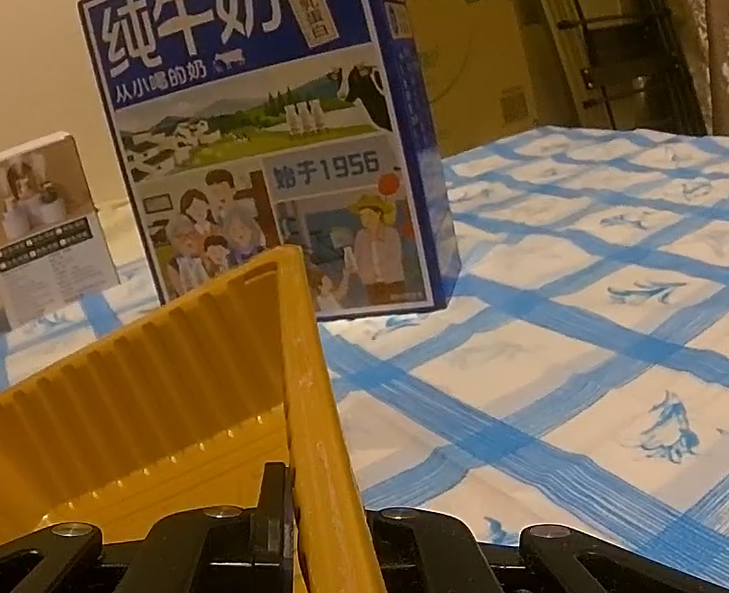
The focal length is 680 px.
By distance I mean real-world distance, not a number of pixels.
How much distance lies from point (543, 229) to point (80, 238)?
0.470 metres

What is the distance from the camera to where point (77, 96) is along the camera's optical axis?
46.76 inches

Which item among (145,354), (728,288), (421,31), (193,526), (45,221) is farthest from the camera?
(421,31)

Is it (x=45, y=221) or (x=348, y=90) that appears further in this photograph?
(x=45, y=221)

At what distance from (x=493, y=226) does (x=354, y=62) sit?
243mm

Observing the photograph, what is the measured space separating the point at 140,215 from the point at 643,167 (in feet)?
1.760

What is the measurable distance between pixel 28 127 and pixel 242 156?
2.951ft

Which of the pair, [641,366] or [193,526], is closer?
[193,526]

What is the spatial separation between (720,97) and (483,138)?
98.3cm

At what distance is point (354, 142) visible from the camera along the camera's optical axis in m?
0.446

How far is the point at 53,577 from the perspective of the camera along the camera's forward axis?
2.79 inches

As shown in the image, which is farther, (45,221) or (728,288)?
(45,221)

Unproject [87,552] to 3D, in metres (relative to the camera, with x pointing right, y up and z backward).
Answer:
(-0.036, -0.034, -0.081)

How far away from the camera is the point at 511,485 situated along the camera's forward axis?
0.271m

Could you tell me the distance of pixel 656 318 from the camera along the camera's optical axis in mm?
382

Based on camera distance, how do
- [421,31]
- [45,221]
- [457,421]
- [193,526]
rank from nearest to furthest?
[193,526], [457,421], [45,221], [421,31]

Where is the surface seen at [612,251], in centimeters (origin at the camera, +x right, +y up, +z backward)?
(18.8, 3.4, -49.8)

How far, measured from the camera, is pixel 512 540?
23.9cm

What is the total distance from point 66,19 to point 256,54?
0.936 m

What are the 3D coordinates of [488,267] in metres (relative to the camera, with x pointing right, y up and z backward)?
(0.095, 0.022, -0.524)

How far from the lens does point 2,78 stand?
3.648ft

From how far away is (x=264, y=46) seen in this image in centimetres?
43.6

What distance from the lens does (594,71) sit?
151.6cm
